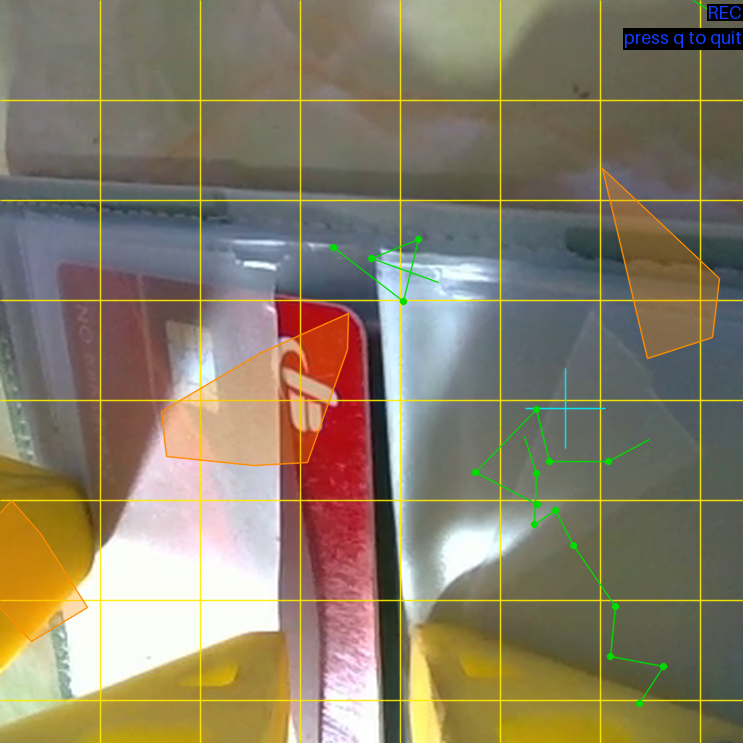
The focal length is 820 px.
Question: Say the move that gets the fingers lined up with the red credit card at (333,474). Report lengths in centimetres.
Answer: Left 0.2 cm and up 2.0 cm

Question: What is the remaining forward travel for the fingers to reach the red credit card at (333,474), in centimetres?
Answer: 0.9 cm

